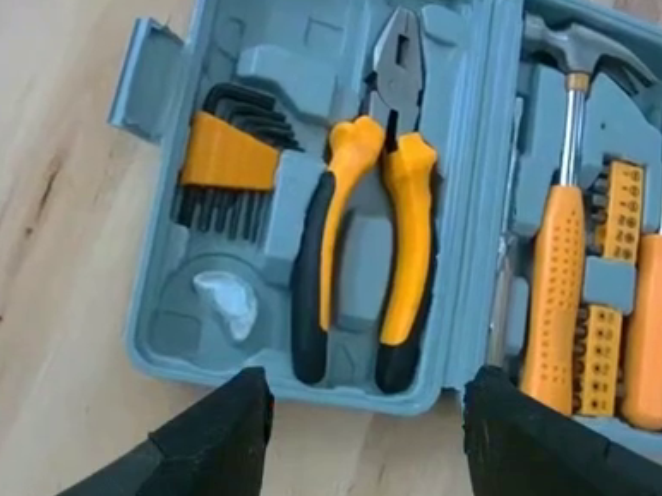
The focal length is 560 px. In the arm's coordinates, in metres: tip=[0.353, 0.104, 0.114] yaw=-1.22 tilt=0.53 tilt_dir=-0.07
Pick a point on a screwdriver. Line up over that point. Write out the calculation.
Screwdriver: pixel (657, 273)
Going straight down, the gripper lands at: (270, 379)
Offset right in the picture: about 0.180 m
Offset up in the picture: about 0.048 m
Picture right, in the arm's axes = (cos(yaw), sin(yaw)) = (cos(-1.22), sin(-1.22)) = (0.344, -0.939)
Picture up, in the arm's axes = (-sin(yaw), cos(yaw)) = (0.939, 0.344)
Move = offset right * picture right + offset up * picture up = 0.180 * (0.344, -0.939) + 0.048 * (0.939, 0.344) = (0.107, -0.153) m
Goal = tip + move = (0.353, 0.104) + (0.107, -0.153) = (0.460, -0.049) m
Distance to move = sqrt(0.107^2 + (-0.153)^2) = 0.187 m
Lined up already (within 0.02 m)? 0.187 >= 0.02, so no
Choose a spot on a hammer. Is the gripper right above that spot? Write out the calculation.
Hammer: pixel (565, 239)
Going straight down, the gripper lands at: (270, 379)
Offset right in the picture: about 0.128 m
Offset up in the picture: about 0.061 m
Picture right, in the arm's axes = (cos(yaw), sin(yaw)) = (cos(-1.22), sin(-1.22)) = (0.344, -0.939)
Picture up, in the arm's axes = (-sin(yaw), cos(yaw)) = (0.939, 0.344)
Move = offset right * picture right + offset up * picture up = 0.128 * (0.344, -0.939) + 0.061 * (0.939, 0.344) = (0.101, -0.099) m
Goal = tip + move = (0.353, 0.104) + (0.101, -0.099) = (0.454, 0.005) m
Distance to move = sqrt(0.101^2 + (-0.099)^2) = 0.141 m
Lined up (within 0.02 m)? 0.141 >= 0.02, so no
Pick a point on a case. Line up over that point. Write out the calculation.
Case: pixel (467, 205)
Going straight down, the gripper lands at: (270, 379)
Offset right in the picture: about 0.080 m
Offset up in the picture: about 0.073 m
Picture right, in the arm's axes = (cos(yaw), sin(yaw)) = (cos(-1.22), sin(-1.22)) = (0.344, -0.939)
Picture up, in the arm's axes = (-sin(yaw), cos(yaw)) = (0.939, 0.344)
Move = offset right * picture right + offset up * picture up = 0.080 * (0.344, -0.939) + 0.073 * (0.939, 0.344) = (0.096, -0.050) m
Goal = tip + move = (0.353, 0.104) + (0.096, -0.050) = (0.449, 0.054) m
Distance to move = sqrt(0.096^2 + (-0.050)^2) = 0.108 m
Lined up already (within 0.02 m)? 0.108 >= 0.02, so no
